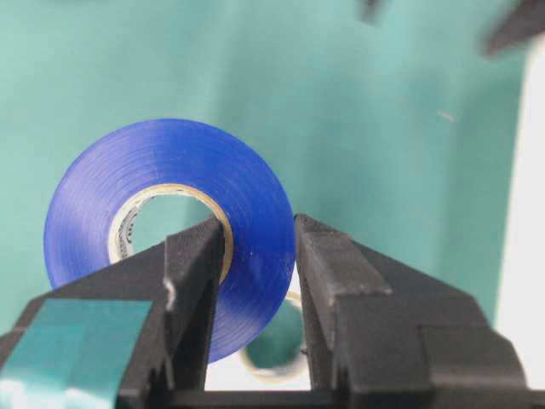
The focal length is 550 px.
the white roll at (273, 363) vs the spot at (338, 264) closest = the spot at (338, 264)
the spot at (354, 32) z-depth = 25 cm
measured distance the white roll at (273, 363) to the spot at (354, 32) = 15 cm
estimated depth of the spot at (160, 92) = 24 cm
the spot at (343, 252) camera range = 12 cm
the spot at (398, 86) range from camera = 25 cm
